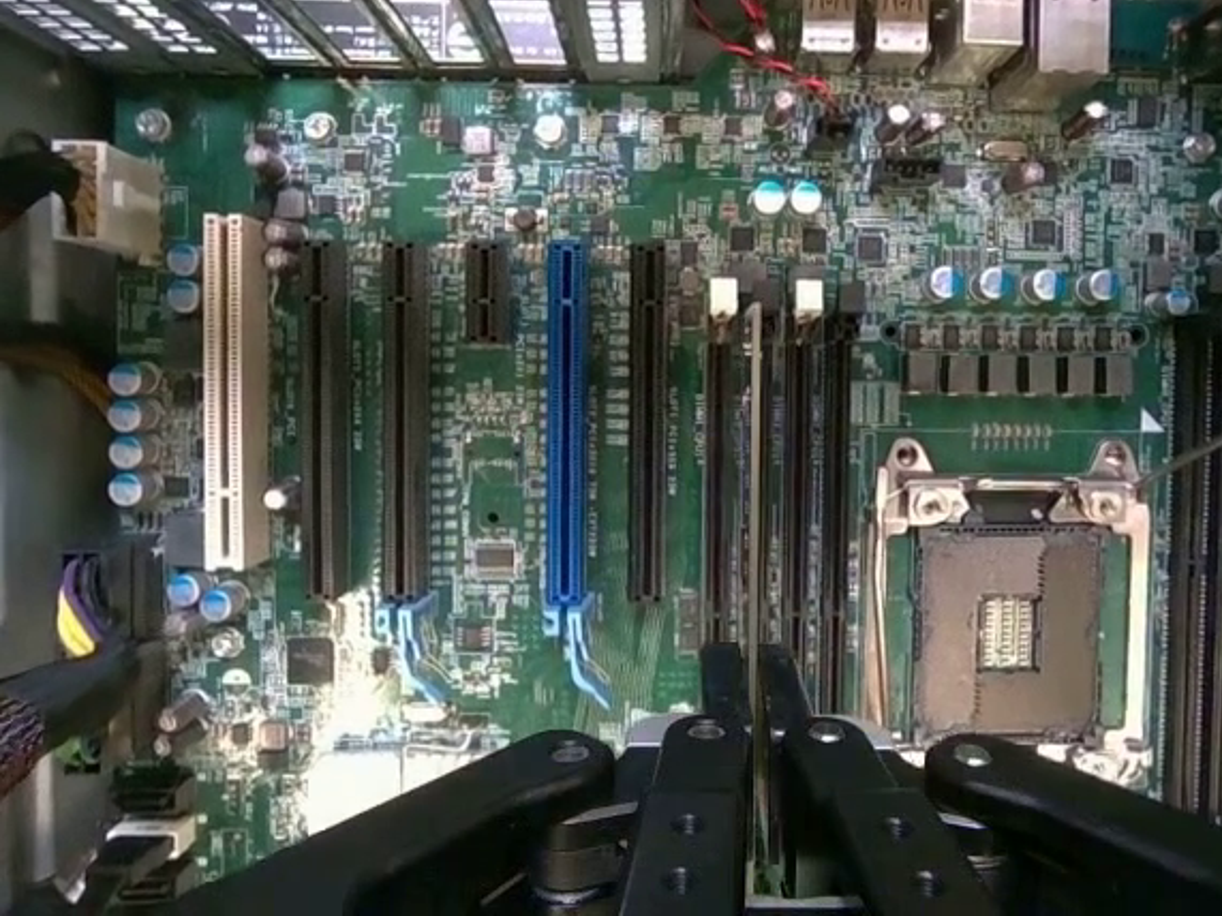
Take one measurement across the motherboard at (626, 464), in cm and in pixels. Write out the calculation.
True size ≈ 27.1 cm
Endpoints: (111, 482), (1172, 445)
Size in pixels = √((1172 − 111)² + (482 − 445)²) = 1062 px
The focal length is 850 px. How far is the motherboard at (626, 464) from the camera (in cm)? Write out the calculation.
Distance from the camera = focal length × true size / size in pixels = 850 × 27.1 / 1062 = 21.7 cm
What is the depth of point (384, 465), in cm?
21.0
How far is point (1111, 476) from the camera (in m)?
0.222
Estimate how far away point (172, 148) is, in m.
0.212
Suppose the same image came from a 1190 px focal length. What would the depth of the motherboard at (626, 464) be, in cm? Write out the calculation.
Distance from the camera = focal length × true size / size in pixels = 1190 × 27.1 / 1062 = 30.4 cm
